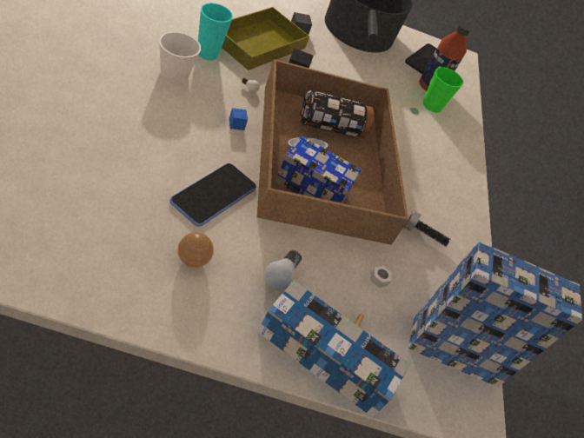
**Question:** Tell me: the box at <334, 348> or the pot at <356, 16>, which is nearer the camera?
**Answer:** That would be the box.

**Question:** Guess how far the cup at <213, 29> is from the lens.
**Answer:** Depth: 126.8 centimeters.

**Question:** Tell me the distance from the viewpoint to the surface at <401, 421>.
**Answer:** Approximately 91.2 centimeters.

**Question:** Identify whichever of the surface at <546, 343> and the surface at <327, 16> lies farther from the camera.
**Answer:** The surface at <327, 16> sits farther back.

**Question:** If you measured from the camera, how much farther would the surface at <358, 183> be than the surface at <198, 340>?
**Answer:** Depth difference is 31.9 centimeters.

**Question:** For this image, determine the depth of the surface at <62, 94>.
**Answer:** It's 113.8 centimeters away.

